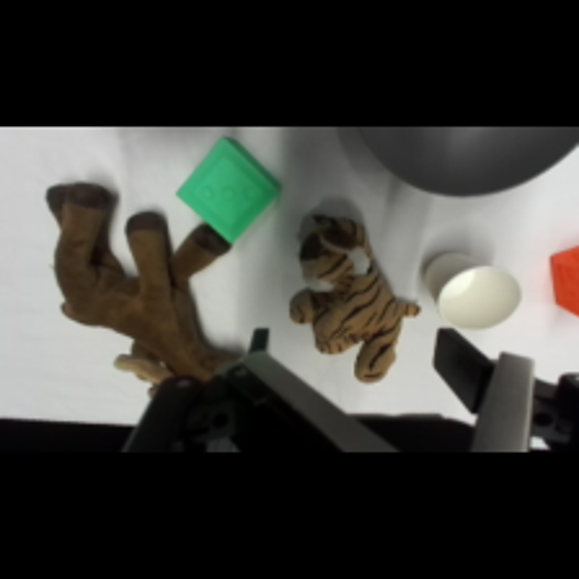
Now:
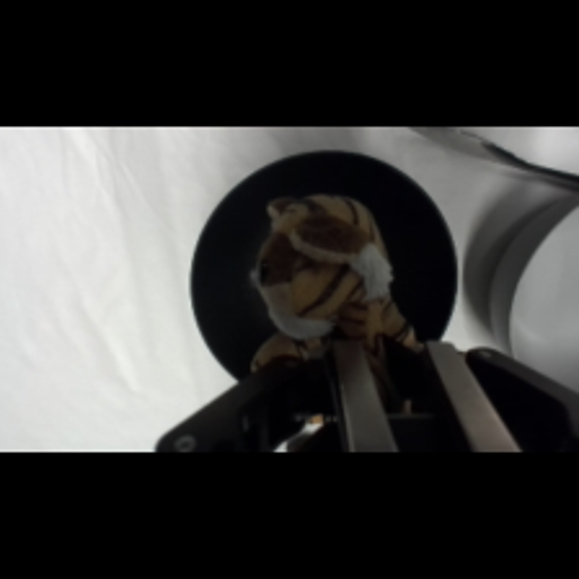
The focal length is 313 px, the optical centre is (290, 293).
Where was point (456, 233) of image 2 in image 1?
out of view
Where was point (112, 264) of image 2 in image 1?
out of view
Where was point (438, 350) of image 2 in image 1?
on the gripper
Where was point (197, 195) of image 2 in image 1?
out of view
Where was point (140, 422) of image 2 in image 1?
out of view
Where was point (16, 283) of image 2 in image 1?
out of view
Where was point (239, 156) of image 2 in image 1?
out of view
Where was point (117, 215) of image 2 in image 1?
out of view
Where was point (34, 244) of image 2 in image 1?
out of view
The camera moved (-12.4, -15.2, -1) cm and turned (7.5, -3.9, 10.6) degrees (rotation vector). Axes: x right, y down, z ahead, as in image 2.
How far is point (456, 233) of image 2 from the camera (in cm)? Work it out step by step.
In image 1: out of view, so can't triangulate
Depth: about 25.4 cm
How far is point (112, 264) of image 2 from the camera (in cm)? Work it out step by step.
In image 1: out of view, so can't triangulate
Depth: about 26.3 cm
